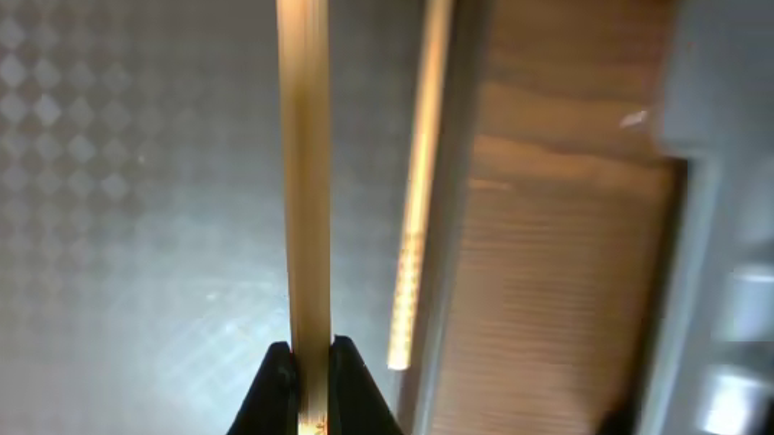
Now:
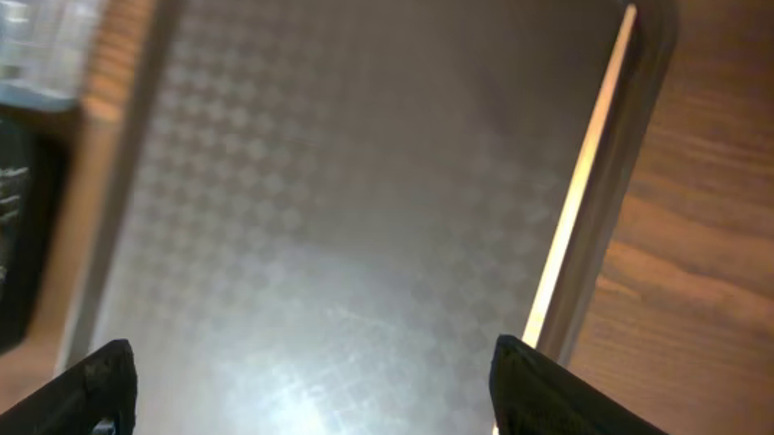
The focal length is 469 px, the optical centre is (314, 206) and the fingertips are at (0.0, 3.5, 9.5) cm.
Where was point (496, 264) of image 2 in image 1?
[358, 188]
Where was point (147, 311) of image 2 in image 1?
out of view
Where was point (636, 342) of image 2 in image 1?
[514, 236]
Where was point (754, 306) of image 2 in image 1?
[618, 173]
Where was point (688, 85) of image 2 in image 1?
out of view
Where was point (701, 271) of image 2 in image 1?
[565, 149]
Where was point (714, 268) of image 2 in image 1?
[576, 143]
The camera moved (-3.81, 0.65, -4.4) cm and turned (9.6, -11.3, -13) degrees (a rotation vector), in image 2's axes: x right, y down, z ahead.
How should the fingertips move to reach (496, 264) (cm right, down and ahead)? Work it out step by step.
Same point in image 1: (358, 188)
Lens distortion: small
With the camera's turn undone = (358, 188) rotated by (-9.6, 11.3, 13) degrees = (449, 289)
Parallax in x = 449 − 496 = -47 px
Pixels from centre = 449 − 314 = 135 px
Depth = (focal length × move right − pixels from centre × move ahead) ÷ parallax = (469 × (-3.81) − 135 × (-4.4)) ÷ (-47) = (-1786.89 − (-594)) ÷ (-47) = -1192.89 ÷ (-47) = 25.4 cm
Right of the camera = (x − centre x) × depth ÷ focal length = (496 − 314) × 25.4 ÷ 469 = 9.9 cm
Down from the camera = (y − centre y) × depth ÷ focal length = (264 − 206) × 25.4 ÷ 469 = 3.1 cm
Offset = (right, down, depth) − fingertips = (9.9, 3.1, 25.4) − (0.0, 3.5, 9.5) = (9.9, -0.4, 15.9) cm
Would closing now pinch that exact spot? no
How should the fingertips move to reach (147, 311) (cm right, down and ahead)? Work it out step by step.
Same point in image 1: out of view, so can't triangulate
Depth by eye ≈ 32.7 cm
Right of the camera = (x − centre x) × depth ÷ focal length = (147 − 314) × 32.7 ÷ 469 = -11.6 cm
Down from the camera = (y − centre y) × depth ÷ focal length = (311 − 206) × 32.7 ÷ 469 = 7.3 cm
Offset = (right, down, depth) − fingertips = (-11.6, 7.3, 32.7) − (0.0, 3.5, 9.5) = (-11.6, 3.8, 23.2) cm
Would closing now pinch that exact spot? no
